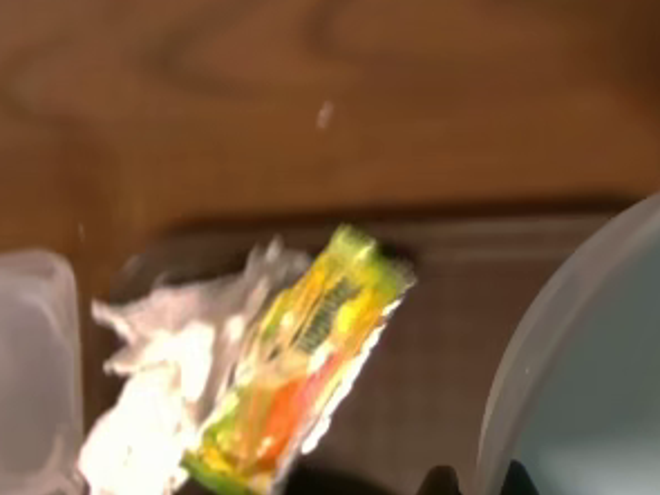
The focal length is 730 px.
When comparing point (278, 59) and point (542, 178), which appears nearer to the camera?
point (542, 178)

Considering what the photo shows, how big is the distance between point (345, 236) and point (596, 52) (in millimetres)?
147

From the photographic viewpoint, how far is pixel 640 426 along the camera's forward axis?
11.9cm

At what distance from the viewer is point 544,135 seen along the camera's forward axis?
0.332 meters

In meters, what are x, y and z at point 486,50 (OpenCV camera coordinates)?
(0.077, -0.097, 0.351)

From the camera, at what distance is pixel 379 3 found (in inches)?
14.90

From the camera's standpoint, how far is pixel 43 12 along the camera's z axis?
1.531 feet

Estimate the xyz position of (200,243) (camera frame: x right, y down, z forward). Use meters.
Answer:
(-0.065, -0.002, 0.397)

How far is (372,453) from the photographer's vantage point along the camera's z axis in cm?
34.3

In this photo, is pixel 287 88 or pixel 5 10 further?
pixel 5 10

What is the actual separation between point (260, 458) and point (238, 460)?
0.010m

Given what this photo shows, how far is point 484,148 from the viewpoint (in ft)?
1.128

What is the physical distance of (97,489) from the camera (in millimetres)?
366

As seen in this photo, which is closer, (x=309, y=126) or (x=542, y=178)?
(x=542, y=178)

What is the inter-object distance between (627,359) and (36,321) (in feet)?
1.224

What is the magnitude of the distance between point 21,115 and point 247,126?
14.9cm

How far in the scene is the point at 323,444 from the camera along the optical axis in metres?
0.354

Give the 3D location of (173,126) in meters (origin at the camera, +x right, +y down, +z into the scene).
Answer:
(-0.082, -0.066, 0.418)

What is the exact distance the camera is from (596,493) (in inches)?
4.75

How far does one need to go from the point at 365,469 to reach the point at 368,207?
126 millimetres

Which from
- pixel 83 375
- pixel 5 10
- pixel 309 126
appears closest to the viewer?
pixel 309 126

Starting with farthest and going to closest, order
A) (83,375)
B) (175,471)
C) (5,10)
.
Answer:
1. (5,10)
2. (83,375)
3. (175,471)

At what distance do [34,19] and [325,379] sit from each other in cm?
29.0
